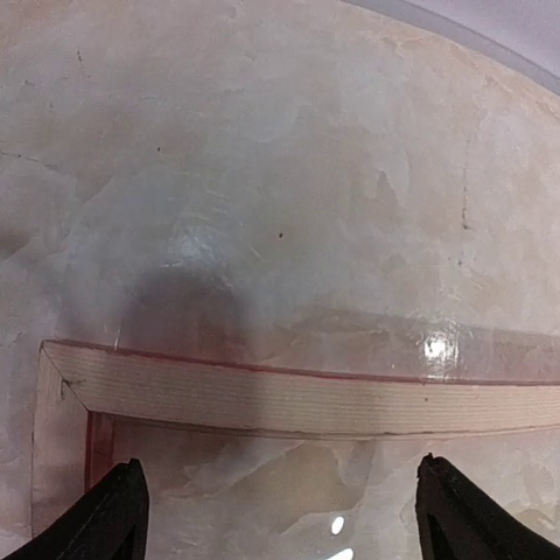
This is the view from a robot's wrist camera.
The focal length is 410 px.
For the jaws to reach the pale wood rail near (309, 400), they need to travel one centimetre right, one centimetre up and two centimetres forward.
